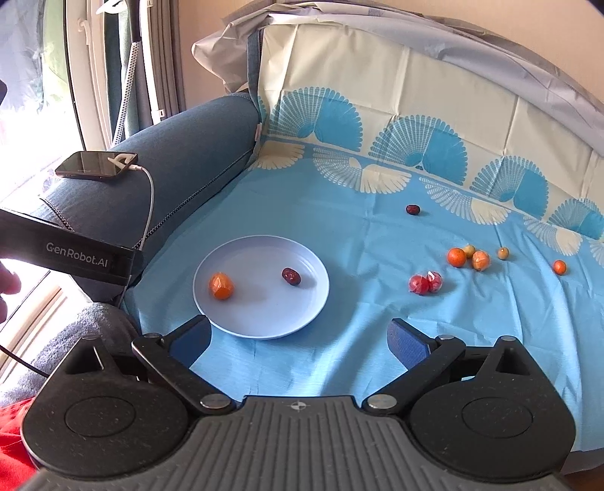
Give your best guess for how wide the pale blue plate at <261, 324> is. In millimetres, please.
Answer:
around 198 mm
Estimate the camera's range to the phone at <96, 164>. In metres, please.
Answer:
around 0.37 m
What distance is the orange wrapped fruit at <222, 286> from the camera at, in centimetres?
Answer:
around 38 cm
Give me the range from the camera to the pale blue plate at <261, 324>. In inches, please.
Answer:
around 15 in
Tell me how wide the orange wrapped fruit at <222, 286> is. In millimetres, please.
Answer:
around 39 mm
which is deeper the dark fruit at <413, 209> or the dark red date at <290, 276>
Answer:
the dark fruit
